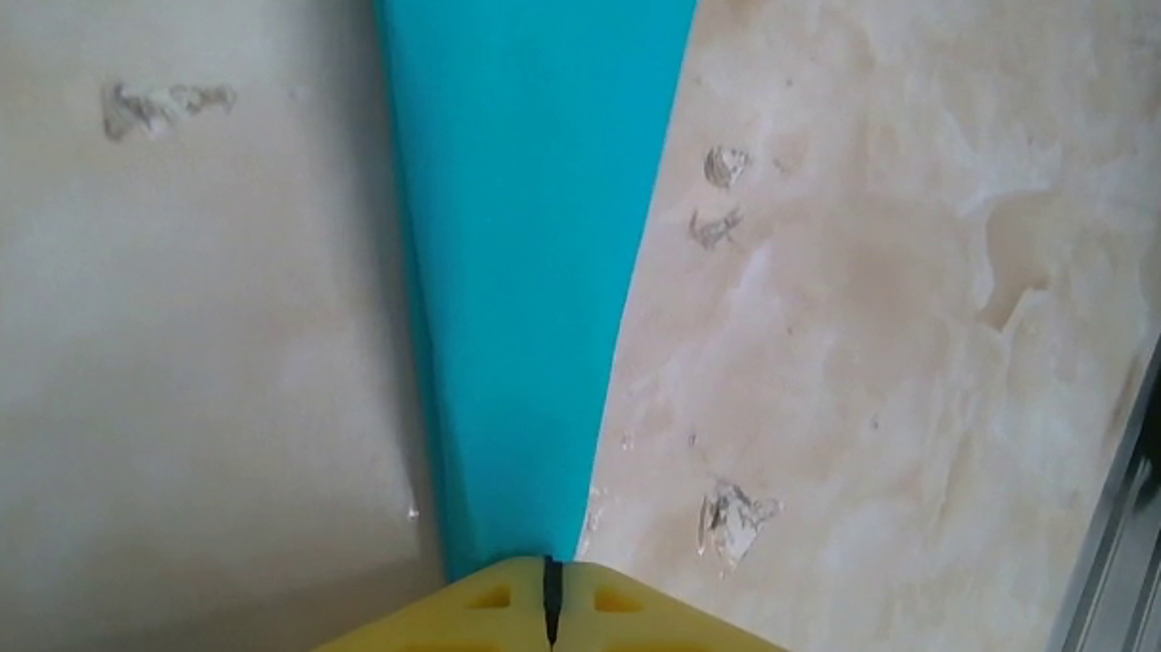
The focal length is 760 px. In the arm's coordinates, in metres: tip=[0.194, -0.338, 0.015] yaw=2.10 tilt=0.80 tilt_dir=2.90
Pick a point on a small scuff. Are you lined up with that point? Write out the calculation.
Small scuff: pixel (731, 515)
Going straight down, the gripper lands at: (532, 596)
Error right in the picture ≈ 0.037 m
Error up in the picture ≈ 0.007 m
Picture right, in the arm's axes = (cos(yaw), sin(yaw)) = (cos(2.10), sin(2.10)) = (-0.505, 0.863)
Picture up, in the arm's axes = (-sin(yaw), cos(yaw)) = (-0.863, -0.505)
Move = error right × picture right + error up × picture up = 0.037 × (-0.505, 0.863) + 0.007 × (-0.863, -0.505) = (-0.025, 0.028) m
New position = tip + move = (0.194, -0.338) + (-0.025, 0.028) = (0.169, -0.310) m
Distance to move = √((-0.025)² + 0.028²) = 0.038 m
Lined up (within 0.02 m)? 0.038 ≥ 0.02, so no
